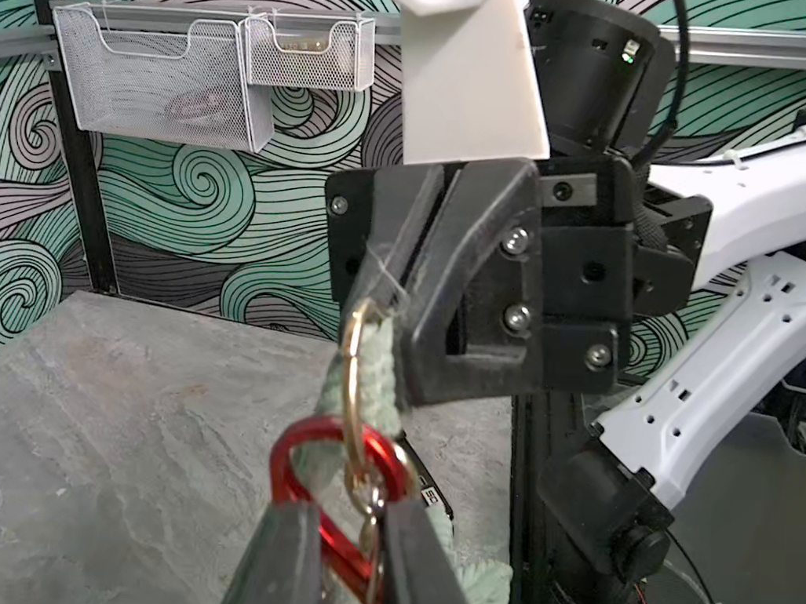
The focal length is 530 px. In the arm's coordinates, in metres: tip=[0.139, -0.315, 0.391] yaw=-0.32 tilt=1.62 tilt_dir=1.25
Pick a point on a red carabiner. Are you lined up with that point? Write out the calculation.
Red carabiner: at (340, 551)
Where the gripper would land if it went straight down: (350, 525)
Offset right in the image: about -0.001 m
Offset up in the image: about -0.009 m
Image right, in the arm's axes = (cos(yaw), sin(yaw)) = (cos(-0.32), sin(-0.32)) = (0.949, -0.315)
Image up, in the arm's axes = (-sin(yaw), cos(yaw)) = (0.315, 0.949)
Move = offset right * image right + offset up * image up = -0.001 * (0.949, -0.315) + (-0.009) * (0.315, 0.949) = (-0.004, -0.008) m
New position = tip + move = (0.139, -0.315) + (-0.004, -0.008) = (0.135, -0.323) m
Length of the move = sqrt((-0.004)^2 + (-0.008)^2) = 0.009 m
Lined up (within 0.02 m)? 0.009 < 0.02, so yes
